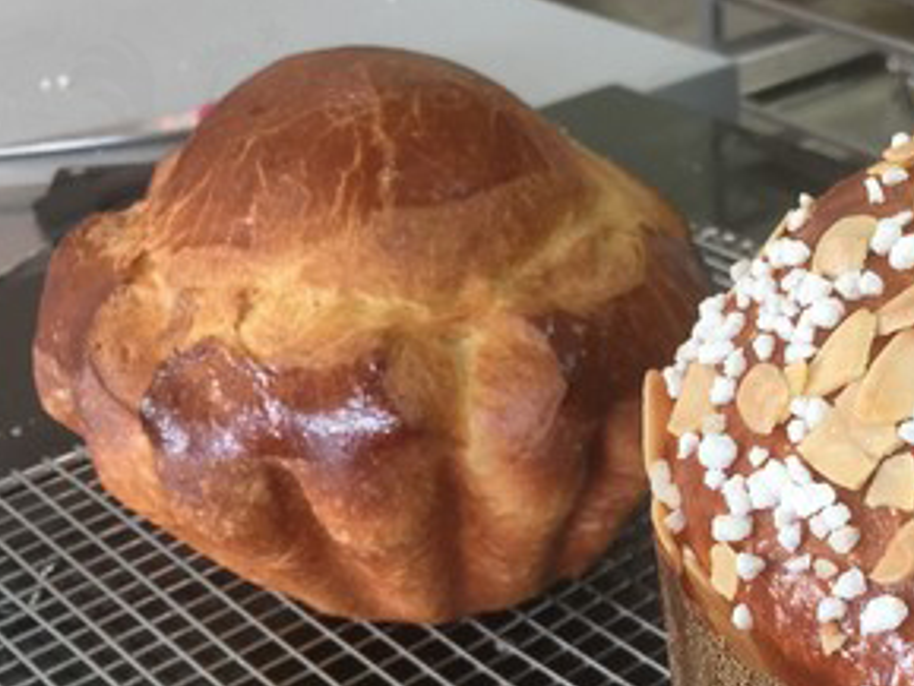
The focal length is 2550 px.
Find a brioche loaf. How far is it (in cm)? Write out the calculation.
Pixel: (371, 339)
Endpoints: (36, 339), (675, 339)
Apparent size = 675 - 36 = 639 px
True size ~ 17.0 cm
Distance = focal length * true size / apparent size = 2550 * 17.0 / 639 = 67.8 cm
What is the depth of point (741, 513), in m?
0.51
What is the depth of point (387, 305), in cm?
66.8
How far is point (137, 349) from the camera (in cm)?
68.8
